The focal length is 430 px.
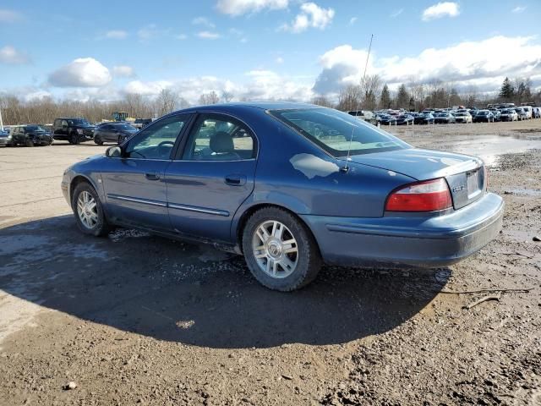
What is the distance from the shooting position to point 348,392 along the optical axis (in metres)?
2.34

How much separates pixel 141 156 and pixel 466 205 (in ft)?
10.8

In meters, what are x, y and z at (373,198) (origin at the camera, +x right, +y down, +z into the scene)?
(0.72, -0.03, 3.04)

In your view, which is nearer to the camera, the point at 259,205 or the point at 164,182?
the point at 259,205

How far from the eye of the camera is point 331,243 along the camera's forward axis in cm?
324

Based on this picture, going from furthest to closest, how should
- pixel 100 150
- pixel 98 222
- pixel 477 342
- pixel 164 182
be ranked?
1. pixel 100 150
2. pixel 98 222
3. pixel 164 182
4. pixel 477 342

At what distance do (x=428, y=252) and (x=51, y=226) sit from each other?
16.9 feet

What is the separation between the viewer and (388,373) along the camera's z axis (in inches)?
98.3

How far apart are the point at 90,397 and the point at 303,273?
5.60 feet

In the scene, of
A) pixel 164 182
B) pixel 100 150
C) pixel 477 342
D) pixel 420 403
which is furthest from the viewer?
pixel 100 150

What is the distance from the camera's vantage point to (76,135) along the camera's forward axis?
29922 mm

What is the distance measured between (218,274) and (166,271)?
53 cm

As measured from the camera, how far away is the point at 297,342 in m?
2.86

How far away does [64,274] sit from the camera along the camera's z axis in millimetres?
4164

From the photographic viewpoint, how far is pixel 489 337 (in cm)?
285

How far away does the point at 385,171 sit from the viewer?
308 centimetres

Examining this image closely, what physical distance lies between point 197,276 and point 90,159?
2.47 metres

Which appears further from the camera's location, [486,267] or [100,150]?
[100,150]

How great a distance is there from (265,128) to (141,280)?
5.91 ft

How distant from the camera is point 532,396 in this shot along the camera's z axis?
226 cm

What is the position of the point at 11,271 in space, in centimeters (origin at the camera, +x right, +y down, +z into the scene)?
(-257, 67, 429)

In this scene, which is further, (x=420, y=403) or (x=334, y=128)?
(x=334, y=128)

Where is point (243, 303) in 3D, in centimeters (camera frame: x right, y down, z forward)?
(-21, 80, 346)
